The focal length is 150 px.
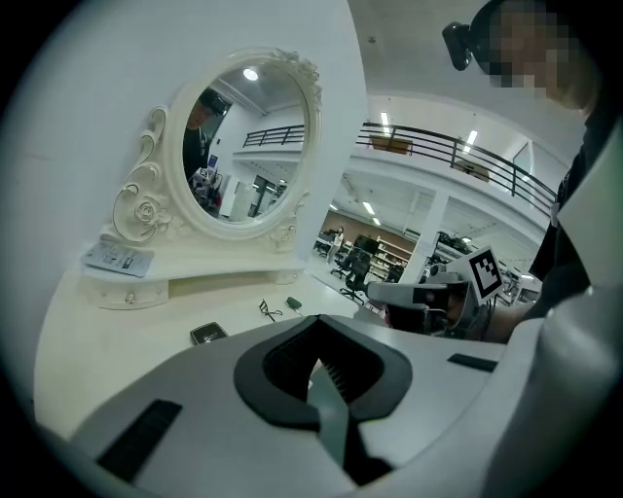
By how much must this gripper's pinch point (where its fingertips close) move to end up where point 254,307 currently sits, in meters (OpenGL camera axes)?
(-0.183, -0.129, -0.295)

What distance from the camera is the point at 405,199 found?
10.209 ft

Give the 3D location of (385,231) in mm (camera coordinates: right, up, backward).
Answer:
(2420, 539, -4603)

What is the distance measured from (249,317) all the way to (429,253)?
259.0 centimetres

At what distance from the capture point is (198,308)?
0.297 meters

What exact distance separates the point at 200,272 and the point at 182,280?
13.2 cm

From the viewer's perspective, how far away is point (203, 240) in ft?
1.275

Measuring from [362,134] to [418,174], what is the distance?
1.669 meters

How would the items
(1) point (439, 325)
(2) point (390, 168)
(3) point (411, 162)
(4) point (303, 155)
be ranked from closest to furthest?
(1) point (439, 325) → (4) point (303, 155) → (3) point (411, 162) → (2) point (390, 168)

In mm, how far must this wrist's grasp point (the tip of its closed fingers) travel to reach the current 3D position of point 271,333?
45

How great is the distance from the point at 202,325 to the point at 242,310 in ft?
0.390

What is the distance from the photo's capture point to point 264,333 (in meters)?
0.079

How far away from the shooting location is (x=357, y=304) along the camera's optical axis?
27.31 inches

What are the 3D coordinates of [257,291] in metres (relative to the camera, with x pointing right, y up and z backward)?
(-0.198, -0.157, -0.491)

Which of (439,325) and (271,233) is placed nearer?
(439,325)

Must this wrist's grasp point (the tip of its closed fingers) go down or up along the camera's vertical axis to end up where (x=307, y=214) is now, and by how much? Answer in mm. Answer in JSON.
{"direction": "up", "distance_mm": 224}

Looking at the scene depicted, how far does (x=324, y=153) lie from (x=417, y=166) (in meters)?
2.373

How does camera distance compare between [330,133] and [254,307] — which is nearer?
[254,307]

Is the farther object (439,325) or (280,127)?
(280,127)

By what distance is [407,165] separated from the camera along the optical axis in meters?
2.122

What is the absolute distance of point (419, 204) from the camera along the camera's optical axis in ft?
9.651

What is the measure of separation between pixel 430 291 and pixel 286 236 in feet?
1.977

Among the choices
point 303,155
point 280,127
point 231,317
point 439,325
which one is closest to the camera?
point 439,325

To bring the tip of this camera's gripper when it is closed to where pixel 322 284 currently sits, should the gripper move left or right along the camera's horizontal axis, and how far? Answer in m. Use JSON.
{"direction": "right", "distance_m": 0.043}

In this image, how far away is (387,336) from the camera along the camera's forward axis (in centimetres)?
7.1

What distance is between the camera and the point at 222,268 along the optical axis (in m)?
0.358

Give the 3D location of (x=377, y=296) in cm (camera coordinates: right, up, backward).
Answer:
(8.2, -6.3, -17.5)
